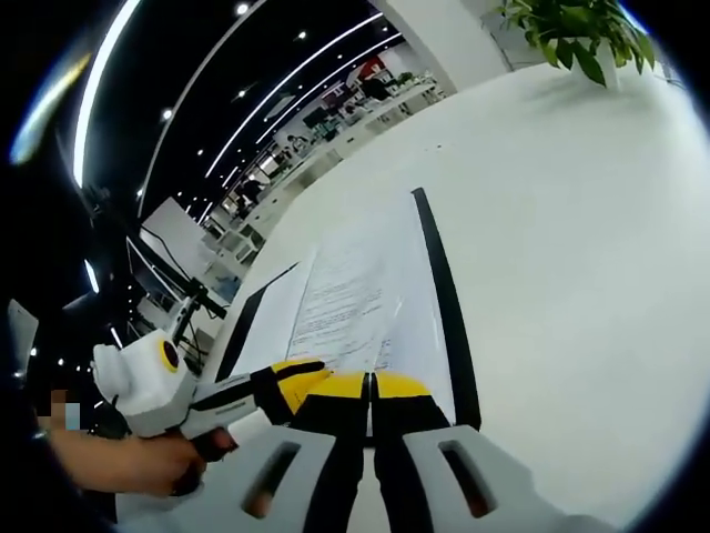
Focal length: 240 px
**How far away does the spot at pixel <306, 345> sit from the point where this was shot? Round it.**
10 inches

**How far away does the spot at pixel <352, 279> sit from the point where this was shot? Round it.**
11 inches

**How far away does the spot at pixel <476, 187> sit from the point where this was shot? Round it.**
10 inches

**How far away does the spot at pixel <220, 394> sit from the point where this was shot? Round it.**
6 inches

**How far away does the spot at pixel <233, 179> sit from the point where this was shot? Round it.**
193 inches

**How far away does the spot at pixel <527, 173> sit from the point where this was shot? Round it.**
8 inches

